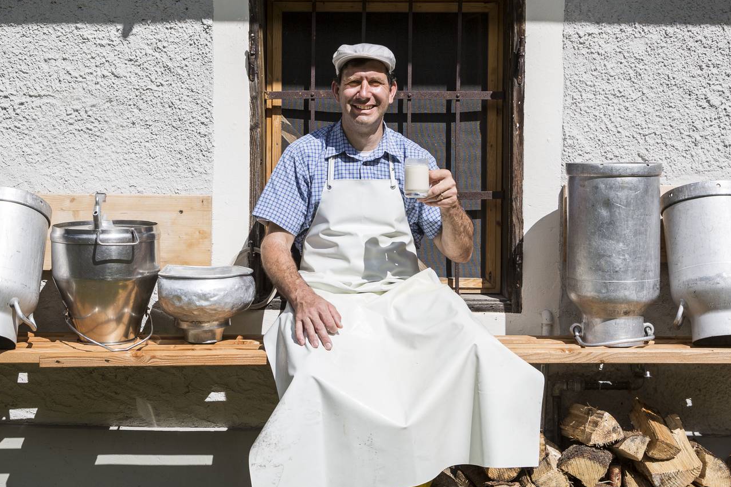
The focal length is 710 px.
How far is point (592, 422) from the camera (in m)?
2.580
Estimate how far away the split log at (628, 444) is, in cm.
254.3
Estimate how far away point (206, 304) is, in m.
2.562
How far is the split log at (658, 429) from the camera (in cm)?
261.1
